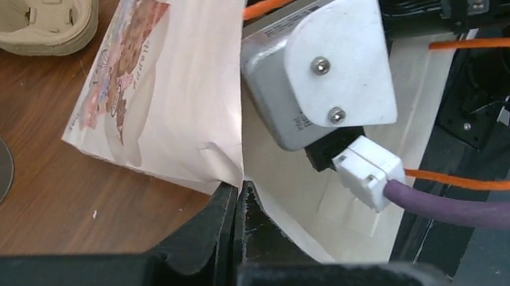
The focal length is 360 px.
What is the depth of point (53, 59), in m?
0.402
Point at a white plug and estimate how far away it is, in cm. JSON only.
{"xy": [365, 165], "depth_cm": 11.5}
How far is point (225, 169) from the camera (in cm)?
13.4
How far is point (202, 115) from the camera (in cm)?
13.8
